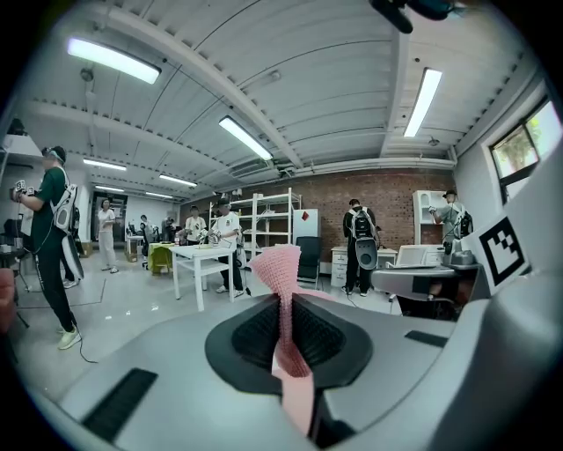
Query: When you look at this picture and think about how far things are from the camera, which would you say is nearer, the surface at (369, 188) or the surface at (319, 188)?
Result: surface at (369, 188)
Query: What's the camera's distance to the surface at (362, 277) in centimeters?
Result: 186
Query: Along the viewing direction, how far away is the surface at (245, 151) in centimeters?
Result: 272
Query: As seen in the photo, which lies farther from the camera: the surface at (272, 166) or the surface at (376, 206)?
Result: surface at (272, 166)
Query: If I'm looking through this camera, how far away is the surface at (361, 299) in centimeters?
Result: 173
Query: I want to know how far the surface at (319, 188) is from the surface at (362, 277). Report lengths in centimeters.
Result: 210
